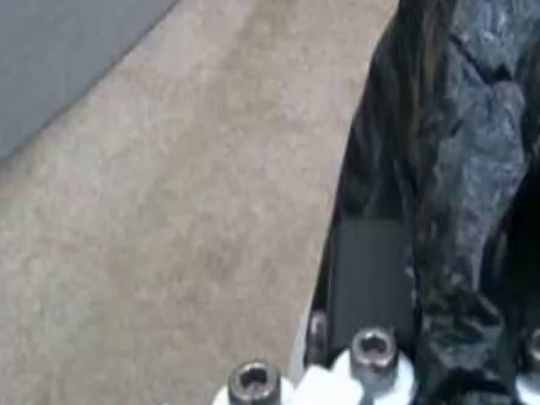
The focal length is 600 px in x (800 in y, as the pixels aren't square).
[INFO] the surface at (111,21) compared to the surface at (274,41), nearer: surface at (111,21)
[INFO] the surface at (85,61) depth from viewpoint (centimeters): 62.7
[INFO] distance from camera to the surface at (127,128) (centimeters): 63.4
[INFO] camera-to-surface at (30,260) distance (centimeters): 52.6
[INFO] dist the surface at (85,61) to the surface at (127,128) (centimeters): 6.1
